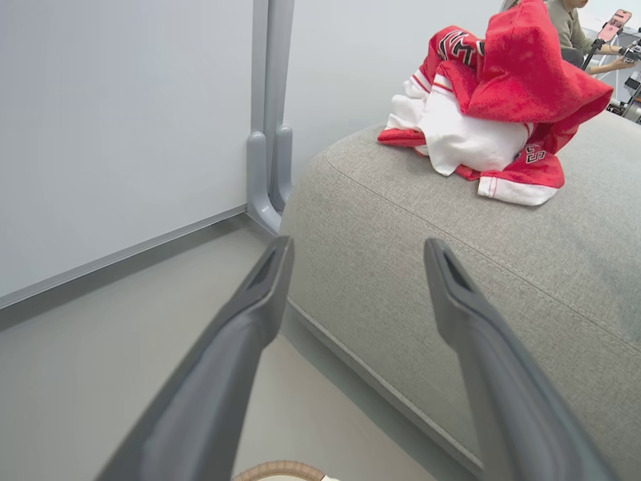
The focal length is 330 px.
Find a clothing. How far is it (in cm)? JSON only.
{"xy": [495, 104], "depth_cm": 32.1}
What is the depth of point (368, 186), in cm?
37.1
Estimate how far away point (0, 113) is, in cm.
34.4
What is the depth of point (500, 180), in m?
0.34
